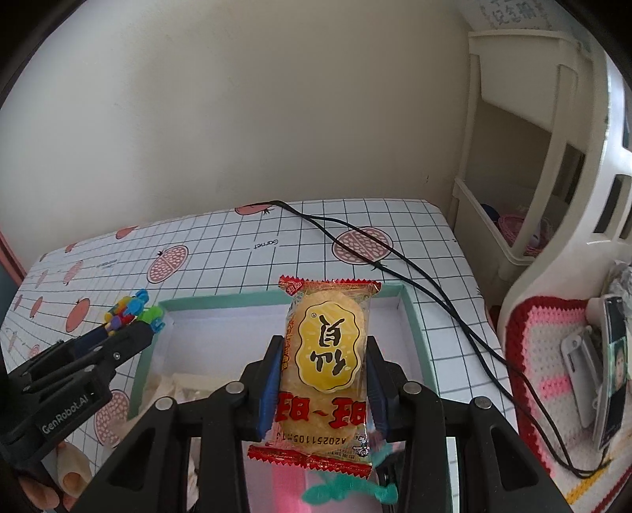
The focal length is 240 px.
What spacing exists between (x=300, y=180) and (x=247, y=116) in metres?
0.151

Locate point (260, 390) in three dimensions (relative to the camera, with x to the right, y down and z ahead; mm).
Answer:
(-22, 40, 78)

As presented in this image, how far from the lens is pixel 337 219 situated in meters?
0.309

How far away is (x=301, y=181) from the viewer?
407 millimetres

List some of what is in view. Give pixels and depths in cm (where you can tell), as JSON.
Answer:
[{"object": "teal clip", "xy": [343, 485], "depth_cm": 9.8}, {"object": "tray", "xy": [221, 302], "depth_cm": 20.5}, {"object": "crochet mat", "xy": [553, 355]}, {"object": "white shelf", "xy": [514, 197], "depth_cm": 35.1}, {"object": "toy", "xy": [132, 311], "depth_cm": 13.3}, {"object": "phone", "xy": [612, 375]}]

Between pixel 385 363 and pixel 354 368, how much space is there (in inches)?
0.57

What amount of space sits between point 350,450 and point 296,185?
411 mm

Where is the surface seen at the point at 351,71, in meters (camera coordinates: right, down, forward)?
(0.046, -0.304, 0.259)

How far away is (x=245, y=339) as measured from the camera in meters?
0.201

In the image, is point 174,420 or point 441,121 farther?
point 441,121

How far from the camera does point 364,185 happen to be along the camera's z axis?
1.340ft

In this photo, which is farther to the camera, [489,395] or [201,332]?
[201,332]

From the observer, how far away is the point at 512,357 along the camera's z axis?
0.166 m

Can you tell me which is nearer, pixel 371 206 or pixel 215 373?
pixel 215 373

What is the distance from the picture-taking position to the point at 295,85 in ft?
0.915

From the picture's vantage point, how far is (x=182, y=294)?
0.247 meters

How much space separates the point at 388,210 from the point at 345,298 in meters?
0.235

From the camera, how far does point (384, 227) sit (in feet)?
0.956
